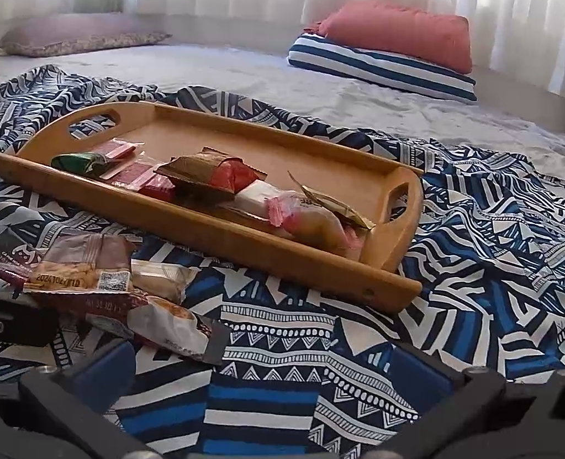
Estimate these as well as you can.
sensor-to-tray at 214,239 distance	268 millimetres.
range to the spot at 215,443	145 millimetres.
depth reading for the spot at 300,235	274 millimetres.
